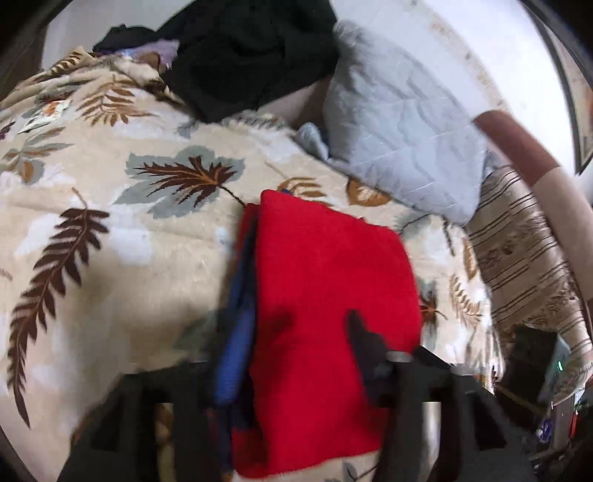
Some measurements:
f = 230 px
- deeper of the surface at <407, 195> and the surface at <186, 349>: the surface at <407, 195>
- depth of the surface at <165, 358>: 13.4 centimetres
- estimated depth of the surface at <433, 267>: 39.7 centimetres
